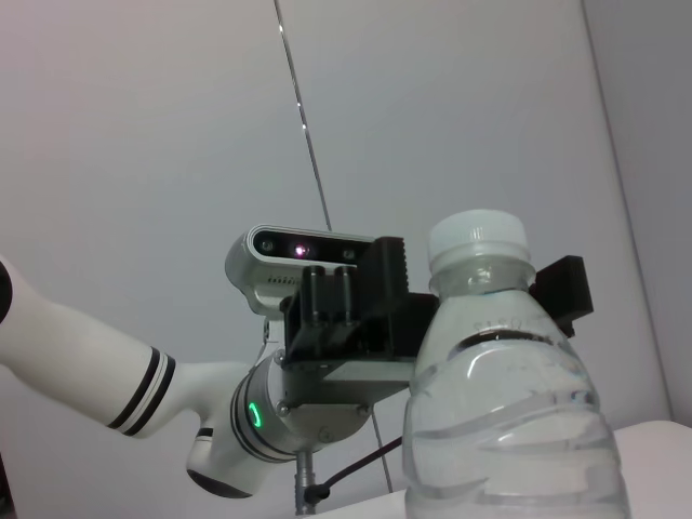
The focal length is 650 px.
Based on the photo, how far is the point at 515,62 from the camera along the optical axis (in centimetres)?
78.6

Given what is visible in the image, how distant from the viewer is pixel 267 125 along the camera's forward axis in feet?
2.418

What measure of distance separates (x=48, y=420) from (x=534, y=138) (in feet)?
2.085

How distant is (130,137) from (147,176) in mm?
45

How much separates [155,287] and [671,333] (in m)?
0.593

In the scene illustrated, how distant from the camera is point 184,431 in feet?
2.395

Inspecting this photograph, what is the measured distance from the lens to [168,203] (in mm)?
721

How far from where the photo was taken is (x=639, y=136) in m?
0.744

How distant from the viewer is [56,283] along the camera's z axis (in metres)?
0.704

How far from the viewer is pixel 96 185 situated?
2.324 feet

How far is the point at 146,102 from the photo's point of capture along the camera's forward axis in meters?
0.715

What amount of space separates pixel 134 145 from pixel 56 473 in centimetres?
36.3

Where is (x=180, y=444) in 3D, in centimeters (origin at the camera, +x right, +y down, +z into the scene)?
(-19.2, 20.3, 73.0)

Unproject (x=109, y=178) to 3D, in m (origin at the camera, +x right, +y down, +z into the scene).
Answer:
(-0.262, -0.089, 0.710)

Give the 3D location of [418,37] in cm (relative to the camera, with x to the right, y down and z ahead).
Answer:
(7.7, -26.1, 76.6)

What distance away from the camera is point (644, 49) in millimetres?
697

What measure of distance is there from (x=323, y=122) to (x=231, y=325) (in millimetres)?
253

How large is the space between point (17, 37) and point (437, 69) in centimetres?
45.7
